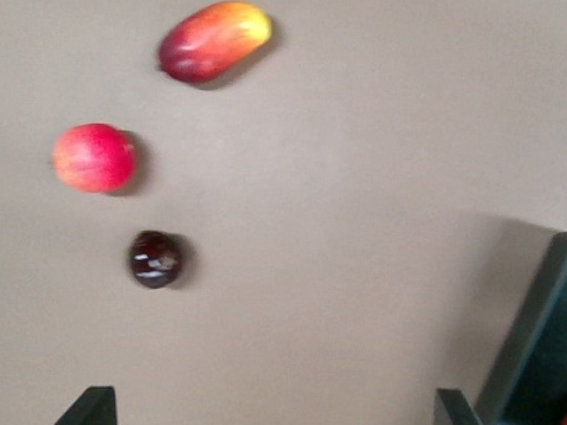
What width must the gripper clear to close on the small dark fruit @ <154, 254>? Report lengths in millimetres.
My estimate is 58 mm.
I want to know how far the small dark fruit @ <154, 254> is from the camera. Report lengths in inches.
21.8 in.
